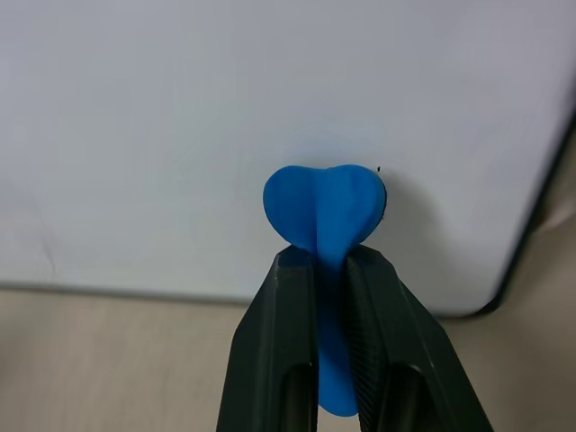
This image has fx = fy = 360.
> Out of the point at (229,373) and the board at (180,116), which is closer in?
the point at (229,373)
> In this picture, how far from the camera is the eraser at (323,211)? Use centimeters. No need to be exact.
9 cm
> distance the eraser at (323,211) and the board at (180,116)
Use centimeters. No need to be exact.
5 cm
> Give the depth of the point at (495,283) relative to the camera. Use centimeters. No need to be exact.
13 cm
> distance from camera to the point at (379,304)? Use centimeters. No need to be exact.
7 cm
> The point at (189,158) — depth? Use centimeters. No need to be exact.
11 cm
